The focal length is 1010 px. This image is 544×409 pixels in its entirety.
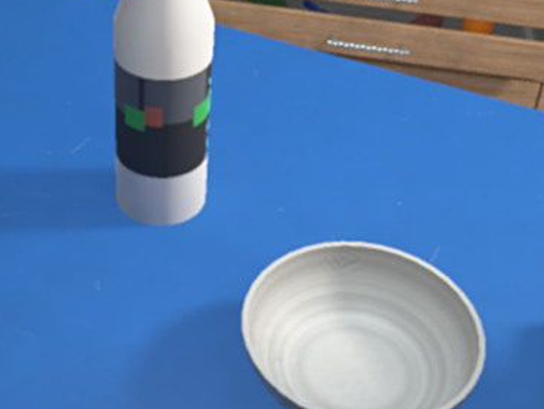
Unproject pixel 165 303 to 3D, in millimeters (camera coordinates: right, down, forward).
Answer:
(-64, 59, 613)

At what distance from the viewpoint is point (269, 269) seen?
58.3 centimetres

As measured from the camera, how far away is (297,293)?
23.68 inches

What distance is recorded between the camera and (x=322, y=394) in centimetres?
56.6

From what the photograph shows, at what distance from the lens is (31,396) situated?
1.817 ft

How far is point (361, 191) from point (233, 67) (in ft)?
0.57

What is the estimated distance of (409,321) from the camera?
602mm

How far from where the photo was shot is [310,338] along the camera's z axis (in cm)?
59.5

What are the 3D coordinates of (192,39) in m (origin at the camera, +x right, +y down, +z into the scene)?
(-0.046, -0.096, 0.579)

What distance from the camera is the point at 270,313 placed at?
0.59m

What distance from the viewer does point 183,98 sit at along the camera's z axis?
602 mm

